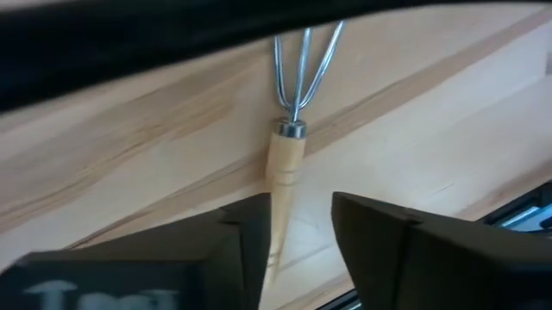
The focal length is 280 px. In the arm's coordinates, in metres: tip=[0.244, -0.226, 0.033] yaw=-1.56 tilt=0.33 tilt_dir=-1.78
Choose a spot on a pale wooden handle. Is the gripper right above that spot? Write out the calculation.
Pale wooden handle: at (286, 149)
Going straight down, the gripper lands at: (272, 163)
Error right in the picture ≈ 0.007 m
Error up in the picture ≈ 0.008 m
Picture right, in the arm's axes = (cos(yaw), sin(yaw)) = (cos(-1.56), sin(-1.56)) = (0.011, -1.000)
Picture up, in the arm's axes = (-sin(yaw), cos(yaw)) = (1.000, 0.011)
Move = error right × picture right + error up × picture up = 0.007 × (0.011, -1.000) + 0.008 × (1.000, 0.011) = (0.008, -0.007) m
New position = tip + move = (0.244, -0.226) + (0.008, -0.007) = (0.252, -0.233) m
Distance to move = √(0.008² + (-0.007)²) = 0.011 m
Lined up (within 0.02 m)? 0.011 < 0.02, so yes
